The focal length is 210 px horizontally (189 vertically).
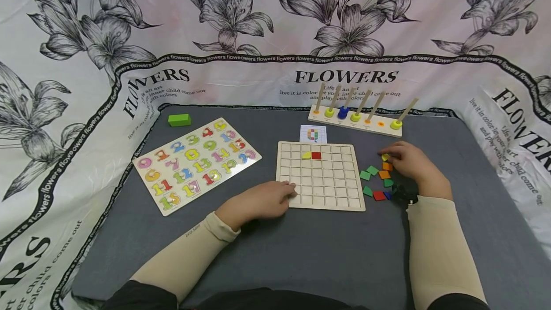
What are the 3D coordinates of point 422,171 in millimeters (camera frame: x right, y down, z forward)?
(333, 41, 493)

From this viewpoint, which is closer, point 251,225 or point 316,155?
point 251,225

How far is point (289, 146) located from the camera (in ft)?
2.097

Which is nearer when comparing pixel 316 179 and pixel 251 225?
pixel 251 225

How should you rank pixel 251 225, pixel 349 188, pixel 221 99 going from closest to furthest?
pixel 251 225
pixel 349 188
pixel 221 99

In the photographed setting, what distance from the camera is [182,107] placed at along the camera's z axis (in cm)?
75.5

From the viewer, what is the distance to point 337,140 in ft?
2.162

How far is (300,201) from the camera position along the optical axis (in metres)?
0.541

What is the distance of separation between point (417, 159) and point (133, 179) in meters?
0.725

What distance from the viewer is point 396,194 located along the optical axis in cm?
53.1

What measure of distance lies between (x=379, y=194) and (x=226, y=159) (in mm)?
419

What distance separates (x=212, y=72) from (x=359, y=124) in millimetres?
484

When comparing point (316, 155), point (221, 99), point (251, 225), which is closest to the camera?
point (251, 225)

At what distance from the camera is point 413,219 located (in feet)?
1.540

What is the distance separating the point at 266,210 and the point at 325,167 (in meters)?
0.252

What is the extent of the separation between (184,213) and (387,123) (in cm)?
66.3

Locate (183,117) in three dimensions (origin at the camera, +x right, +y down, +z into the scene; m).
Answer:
(-0.292, -0.132, 0.671)

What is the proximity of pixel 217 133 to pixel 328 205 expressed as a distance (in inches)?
15.68

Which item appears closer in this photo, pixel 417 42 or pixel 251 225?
pixel 251 225

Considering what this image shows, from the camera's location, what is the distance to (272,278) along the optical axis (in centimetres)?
44.3

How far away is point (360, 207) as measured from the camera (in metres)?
0.532

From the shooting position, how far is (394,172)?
1.923ft

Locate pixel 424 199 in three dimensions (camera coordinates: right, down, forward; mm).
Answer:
(315, 105, 460)
